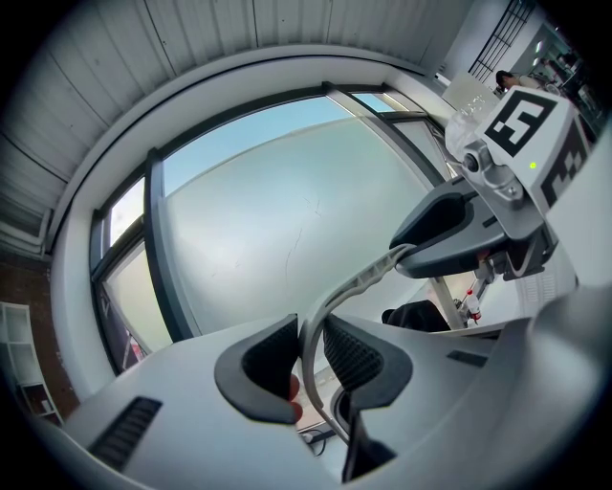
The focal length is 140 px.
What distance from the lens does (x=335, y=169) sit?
0.798 metres

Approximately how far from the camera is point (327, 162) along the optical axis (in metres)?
0.810

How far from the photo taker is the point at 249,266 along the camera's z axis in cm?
64.0

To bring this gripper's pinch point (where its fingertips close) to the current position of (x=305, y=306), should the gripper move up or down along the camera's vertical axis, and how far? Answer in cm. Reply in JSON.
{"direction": "down", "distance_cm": 22.7}

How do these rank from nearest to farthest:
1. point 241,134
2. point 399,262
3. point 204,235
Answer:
point 399,262, point 204,235, point 241,134

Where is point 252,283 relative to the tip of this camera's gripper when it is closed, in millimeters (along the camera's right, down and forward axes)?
(-253, 131, 512)

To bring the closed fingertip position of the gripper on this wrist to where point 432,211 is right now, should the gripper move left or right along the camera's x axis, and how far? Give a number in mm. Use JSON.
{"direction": "right", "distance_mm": 126}

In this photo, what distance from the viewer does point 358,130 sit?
917 mm

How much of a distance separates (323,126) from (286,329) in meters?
1.240

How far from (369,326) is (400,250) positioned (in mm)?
82

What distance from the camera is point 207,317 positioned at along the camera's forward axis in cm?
57.4

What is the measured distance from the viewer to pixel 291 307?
1.980 feet

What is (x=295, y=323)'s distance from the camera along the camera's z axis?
0.306ft

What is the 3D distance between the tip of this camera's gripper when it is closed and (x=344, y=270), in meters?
0.577

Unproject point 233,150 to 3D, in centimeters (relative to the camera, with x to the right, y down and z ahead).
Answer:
(-49.0, -62.3, 81.4)

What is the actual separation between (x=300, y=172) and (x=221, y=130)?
2.673 feet

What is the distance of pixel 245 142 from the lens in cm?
83.6

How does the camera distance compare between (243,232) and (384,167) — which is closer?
(243,232)

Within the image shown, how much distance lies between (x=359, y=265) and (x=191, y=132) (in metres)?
1.588

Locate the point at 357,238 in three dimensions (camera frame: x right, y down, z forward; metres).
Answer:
(0.251, -0.023, 0.699)

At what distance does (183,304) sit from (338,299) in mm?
812

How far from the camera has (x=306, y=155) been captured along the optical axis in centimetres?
81.5

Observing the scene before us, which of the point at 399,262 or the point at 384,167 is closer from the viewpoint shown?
the point at 399,262

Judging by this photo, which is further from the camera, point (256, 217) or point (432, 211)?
point (256, 217)

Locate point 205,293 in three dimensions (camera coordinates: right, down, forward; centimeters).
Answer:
(-49.5, 24.4, 60.0)

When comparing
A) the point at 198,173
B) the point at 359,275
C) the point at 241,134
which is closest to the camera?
the point at 359,275

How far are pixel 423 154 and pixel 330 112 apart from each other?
81.6 centimetres
